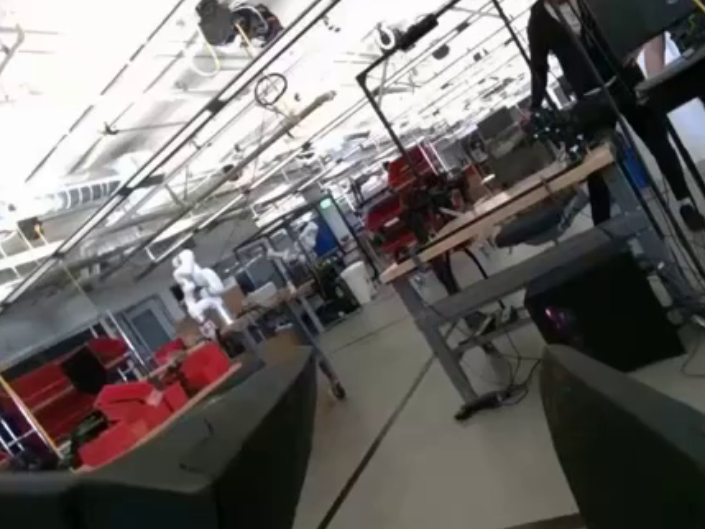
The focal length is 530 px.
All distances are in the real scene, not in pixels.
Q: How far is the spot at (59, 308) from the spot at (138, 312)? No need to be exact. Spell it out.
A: Sixty-four centimetres
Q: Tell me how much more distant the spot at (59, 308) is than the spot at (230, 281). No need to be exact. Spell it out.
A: Ninety-eight centimetres
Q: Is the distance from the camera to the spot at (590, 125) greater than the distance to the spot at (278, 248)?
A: No
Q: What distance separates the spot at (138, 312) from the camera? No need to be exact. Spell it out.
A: Four hundred ninety-nine centimetres
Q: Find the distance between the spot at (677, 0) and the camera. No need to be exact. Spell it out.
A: Two hundred twelve centimetres
